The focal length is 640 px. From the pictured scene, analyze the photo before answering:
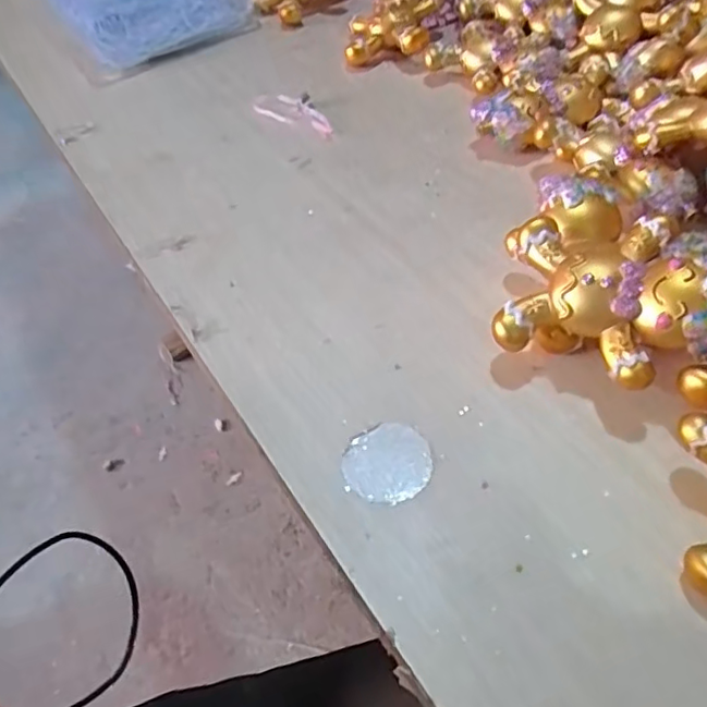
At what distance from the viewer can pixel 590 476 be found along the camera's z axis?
1.017 ft

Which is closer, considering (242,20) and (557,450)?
(557,450)

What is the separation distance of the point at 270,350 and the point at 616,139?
283 millimetres

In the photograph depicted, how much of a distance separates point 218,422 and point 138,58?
27.43 inches

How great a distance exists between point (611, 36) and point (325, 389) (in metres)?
0.404

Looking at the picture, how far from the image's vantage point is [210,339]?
38.7 centimetres

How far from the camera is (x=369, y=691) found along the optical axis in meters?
0.446

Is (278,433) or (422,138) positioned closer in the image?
(278,433)

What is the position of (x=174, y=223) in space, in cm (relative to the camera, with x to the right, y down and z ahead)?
(-12.8, -9.3, 46.1)

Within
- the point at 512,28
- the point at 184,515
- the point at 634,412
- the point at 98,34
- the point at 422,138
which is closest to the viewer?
the point at 634,412

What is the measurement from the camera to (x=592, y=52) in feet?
1.771

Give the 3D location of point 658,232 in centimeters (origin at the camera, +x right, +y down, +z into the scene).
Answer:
(15.4, -6.1, 32.6)

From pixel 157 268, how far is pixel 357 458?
0.676ft

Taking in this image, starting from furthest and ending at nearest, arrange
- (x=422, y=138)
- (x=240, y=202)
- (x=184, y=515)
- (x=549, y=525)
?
(x=184, y=515), (x=422, y=138), (x=240, y=202), (x=549, y=525)

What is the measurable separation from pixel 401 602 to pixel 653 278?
0.193 meters

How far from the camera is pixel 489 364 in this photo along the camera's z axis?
35.9 cm

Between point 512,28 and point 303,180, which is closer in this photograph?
point 303,180

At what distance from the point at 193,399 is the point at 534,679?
1.071 metres

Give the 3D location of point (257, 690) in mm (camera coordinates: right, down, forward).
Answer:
(-66, 232, 444)

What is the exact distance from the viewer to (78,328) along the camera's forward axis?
139.3 centimetres

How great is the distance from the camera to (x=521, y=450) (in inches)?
12.71

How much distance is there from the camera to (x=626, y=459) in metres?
0.314

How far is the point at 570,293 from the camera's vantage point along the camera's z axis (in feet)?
1.066
